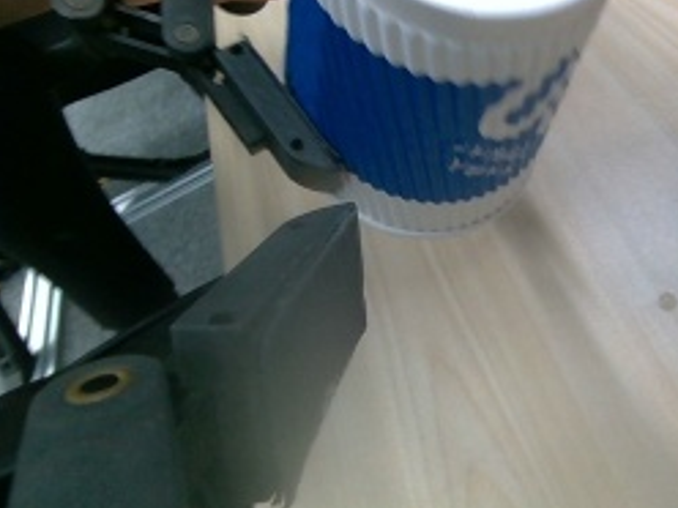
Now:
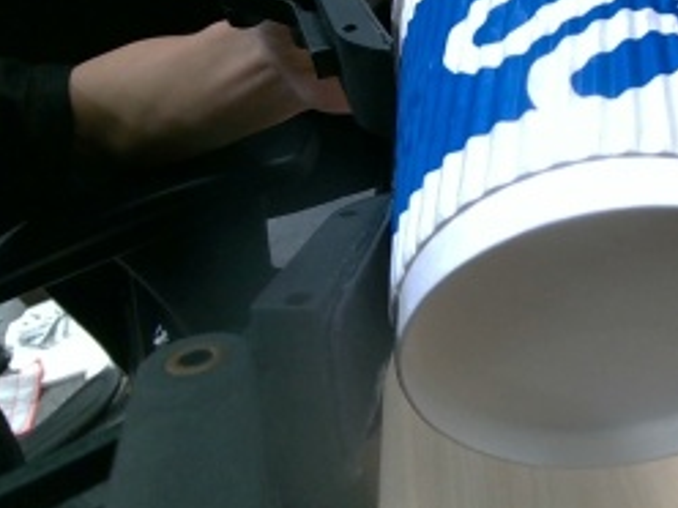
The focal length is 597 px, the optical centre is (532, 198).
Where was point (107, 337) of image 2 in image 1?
out of view
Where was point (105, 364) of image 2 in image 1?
out of view
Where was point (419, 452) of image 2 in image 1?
hidden
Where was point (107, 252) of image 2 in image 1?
out of view
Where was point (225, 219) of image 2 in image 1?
out of view
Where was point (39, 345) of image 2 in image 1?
out of view
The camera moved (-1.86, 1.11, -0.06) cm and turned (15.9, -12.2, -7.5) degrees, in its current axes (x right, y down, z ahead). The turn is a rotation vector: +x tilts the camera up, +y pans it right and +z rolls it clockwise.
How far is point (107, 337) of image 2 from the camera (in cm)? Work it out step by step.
Same point in image 1: out of view, so can't triangulate
Depth by eye ≈ 106.4 cm
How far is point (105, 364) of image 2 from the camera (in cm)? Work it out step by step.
Same point in image 1: out of view, so can't triangulate
Depth by eye ≈ 118.9 cm
